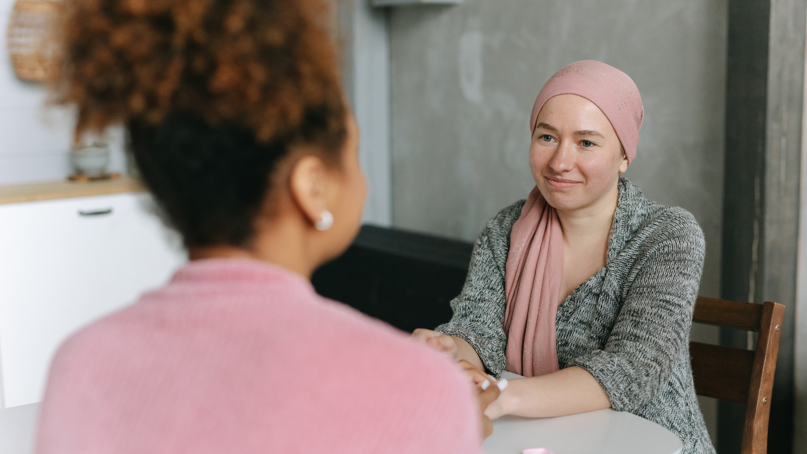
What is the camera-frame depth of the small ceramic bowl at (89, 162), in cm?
319.9
